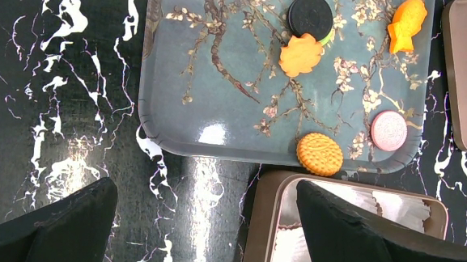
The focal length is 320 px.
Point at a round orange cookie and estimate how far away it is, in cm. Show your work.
Location: (320, 154)
Edges: (303, 137), (337, 172)
Size in the image = √((337 - 303)² + (172 - 137)²) = 49 px
Actual size ≈ 4.7 cm
Distance = focal length × actual size / size in the image = 320 × 4.7 / 49 = 30.7 cm
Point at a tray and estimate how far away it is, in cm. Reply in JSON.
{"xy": [217, 97], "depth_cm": 31.2}
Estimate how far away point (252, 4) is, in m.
0.315
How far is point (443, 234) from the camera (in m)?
0.311
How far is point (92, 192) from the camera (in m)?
0.119
